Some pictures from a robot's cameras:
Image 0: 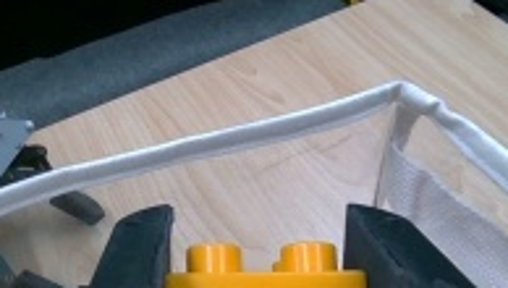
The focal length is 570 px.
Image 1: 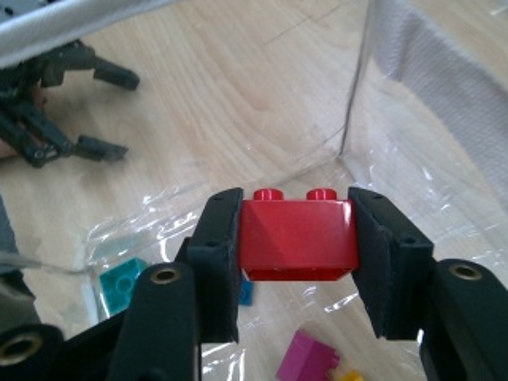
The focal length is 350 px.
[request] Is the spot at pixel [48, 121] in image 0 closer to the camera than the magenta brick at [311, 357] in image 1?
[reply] nope
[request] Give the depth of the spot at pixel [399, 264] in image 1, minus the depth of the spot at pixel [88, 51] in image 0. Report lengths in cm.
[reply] -153.4 centimeters
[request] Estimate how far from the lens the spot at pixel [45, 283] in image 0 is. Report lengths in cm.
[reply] about 36.8 centimeters
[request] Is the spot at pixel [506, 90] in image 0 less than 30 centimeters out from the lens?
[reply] nope
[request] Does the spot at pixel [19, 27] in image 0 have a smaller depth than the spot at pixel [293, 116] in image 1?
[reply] nope
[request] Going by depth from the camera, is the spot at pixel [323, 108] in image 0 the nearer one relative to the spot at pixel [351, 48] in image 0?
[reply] yep
